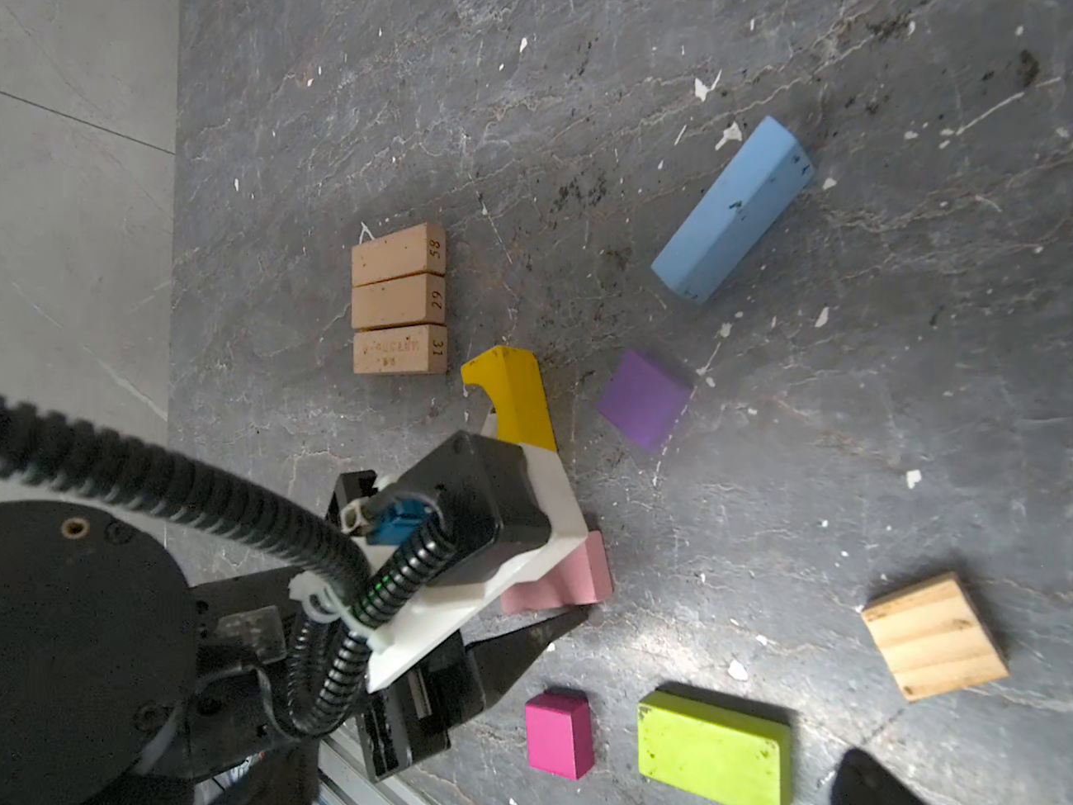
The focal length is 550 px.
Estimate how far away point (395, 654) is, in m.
0.16
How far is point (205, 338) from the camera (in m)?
0.53
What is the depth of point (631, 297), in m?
0.25
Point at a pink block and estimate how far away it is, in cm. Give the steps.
Location: (558, 714)
Edges: (528, 738), (591, 733)
Apparent size = sqrt((591 - 528)^2 + (738 - 733)^2) = 63 px
Physical size ≈ 3.2 cm
Depth = focal length * physical size / apparent size = 550 * 3.2 / 63 = 27.9 cm
